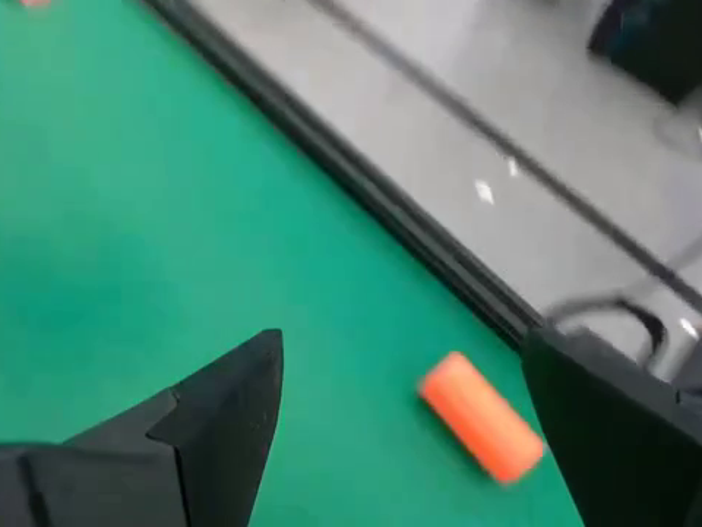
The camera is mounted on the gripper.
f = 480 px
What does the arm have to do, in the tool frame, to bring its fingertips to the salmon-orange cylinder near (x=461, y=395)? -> right by 3.9 centimeters; down by 8.6 centimeters; forward by 10.2 centimeters
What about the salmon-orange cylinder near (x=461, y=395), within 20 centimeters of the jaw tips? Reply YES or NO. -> YES
